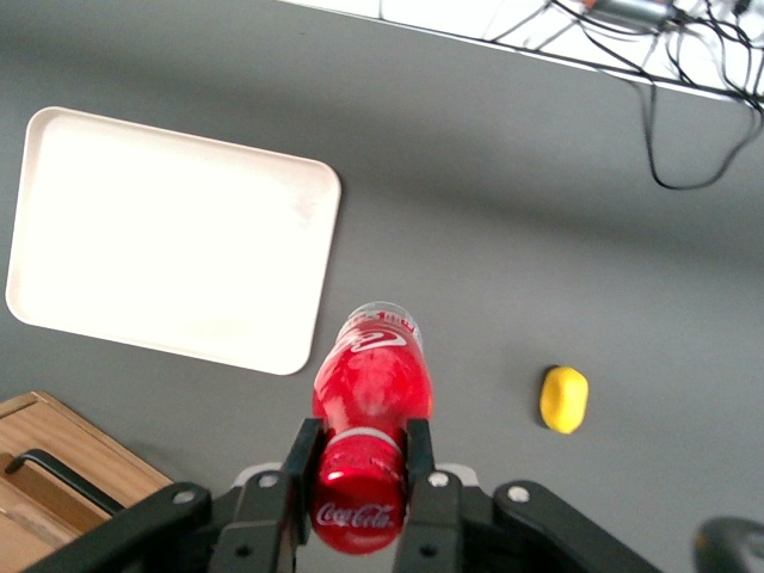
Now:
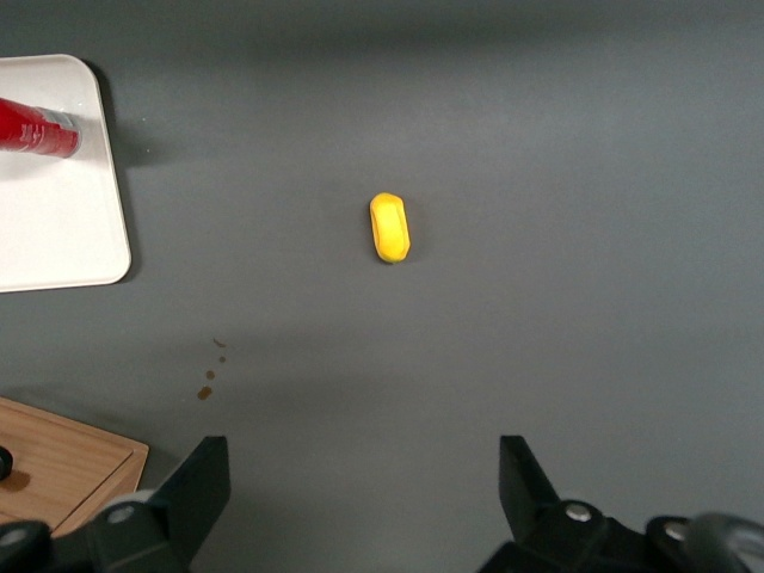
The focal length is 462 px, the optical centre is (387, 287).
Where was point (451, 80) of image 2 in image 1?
[653, 282]
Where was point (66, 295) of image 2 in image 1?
[231, 372]
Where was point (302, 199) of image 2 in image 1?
[488, 348]
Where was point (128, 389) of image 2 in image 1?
hidden
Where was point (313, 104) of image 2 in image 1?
[526, 267]
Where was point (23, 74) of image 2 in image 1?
[275, 166]
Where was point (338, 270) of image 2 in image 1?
[498, 421]
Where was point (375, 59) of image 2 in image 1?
[593, 245]
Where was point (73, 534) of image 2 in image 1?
on the gripper
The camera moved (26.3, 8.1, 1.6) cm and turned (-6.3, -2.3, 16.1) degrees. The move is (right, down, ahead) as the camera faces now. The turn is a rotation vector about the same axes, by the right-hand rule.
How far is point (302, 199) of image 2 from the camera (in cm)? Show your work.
Match in image 1: (488, 348)
Lens distortion: small
With the camera's turn undone = (488, 348) rotated by (6.3, 2.3, -16.1) degrees = (513, 265)
Shift in x = 513 − 302 = 211 px
Pixels from centre = 513 − 387 = 126 px
Depth = (focal length × move right − pixels from centre × move ahead) ÷ shift = (462 × 26.3 − 126 × 1.6) ÷ 211 = (12150.6 − 201.6) ÷ 211 = 11949 ÷ 211 = 56.6 cm
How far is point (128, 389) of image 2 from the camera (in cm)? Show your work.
Match in image 1: hidden, so can't triangulate
Depth ≈ 60.5 cm
